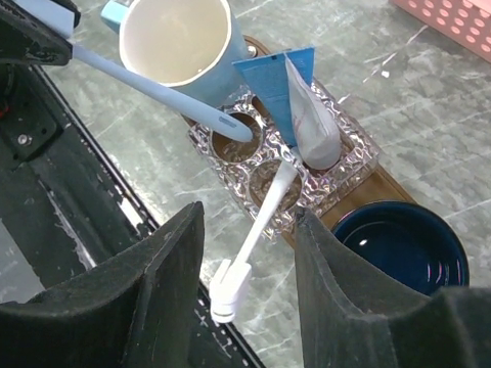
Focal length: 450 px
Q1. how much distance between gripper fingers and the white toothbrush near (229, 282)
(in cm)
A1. around 9.0 cm

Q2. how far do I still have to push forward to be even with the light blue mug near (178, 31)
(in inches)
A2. around 8.7 in

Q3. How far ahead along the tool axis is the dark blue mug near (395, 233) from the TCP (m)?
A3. around 0.095 m

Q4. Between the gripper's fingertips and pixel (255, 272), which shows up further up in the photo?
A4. the gripper's fingertips

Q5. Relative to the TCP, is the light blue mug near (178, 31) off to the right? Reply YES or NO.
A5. NO

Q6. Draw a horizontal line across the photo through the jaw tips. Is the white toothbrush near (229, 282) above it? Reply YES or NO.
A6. NO

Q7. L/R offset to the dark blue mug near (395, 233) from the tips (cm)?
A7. right 10.7 cm

